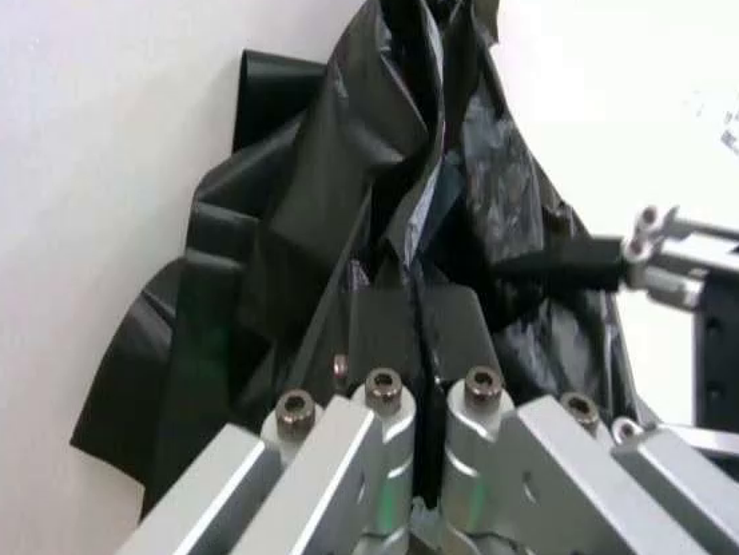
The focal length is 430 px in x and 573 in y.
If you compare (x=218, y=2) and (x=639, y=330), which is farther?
(x=639, y=330)

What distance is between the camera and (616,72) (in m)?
0.400

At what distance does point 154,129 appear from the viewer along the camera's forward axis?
0.257 meters

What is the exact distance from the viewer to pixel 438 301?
0.118 metres

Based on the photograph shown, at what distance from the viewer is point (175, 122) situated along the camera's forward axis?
0.261m

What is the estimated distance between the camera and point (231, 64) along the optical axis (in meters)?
0.262

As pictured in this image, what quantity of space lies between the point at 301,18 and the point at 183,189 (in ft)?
0.363

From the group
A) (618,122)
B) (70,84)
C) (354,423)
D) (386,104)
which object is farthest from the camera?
(618,122)

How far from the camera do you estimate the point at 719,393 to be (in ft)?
0.590

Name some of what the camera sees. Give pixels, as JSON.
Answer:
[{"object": "garbage bag", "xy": [384, 205]}]

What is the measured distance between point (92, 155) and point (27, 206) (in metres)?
0.042

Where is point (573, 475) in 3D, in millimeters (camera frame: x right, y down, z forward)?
(32, 23, 67)

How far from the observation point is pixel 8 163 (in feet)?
0.766

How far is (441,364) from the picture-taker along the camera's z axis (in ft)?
0.323

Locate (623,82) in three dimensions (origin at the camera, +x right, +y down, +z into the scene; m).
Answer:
(0.242, -0.139, 0.408)

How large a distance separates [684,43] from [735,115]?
152mm

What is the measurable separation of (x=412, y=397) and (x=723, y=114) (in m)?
0.593

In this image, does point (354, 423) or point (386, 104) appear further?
point (386, 104)
